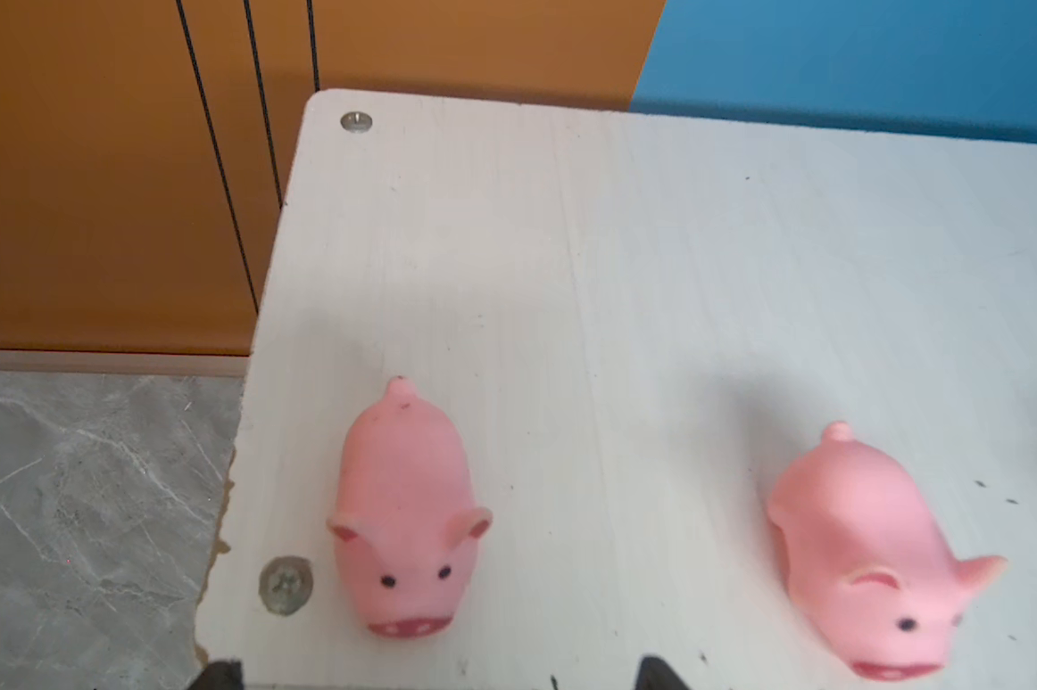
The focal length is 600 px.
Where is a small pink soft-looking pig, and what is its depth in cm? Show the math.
Location: (877, 582)
Edges: (814, 624), (924, 502)
Apparent size = √((924 - 814)² + (624 - 502)²) = 164 px
Real size ≈ 3.4 cm
Distance = focal length · real size / apparent size = 600 · 3.4 / 164 = 12.4 cm
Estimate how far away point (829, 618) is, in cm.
12.9
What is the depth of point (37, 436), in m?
0.520
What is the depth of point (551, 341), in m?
0.178
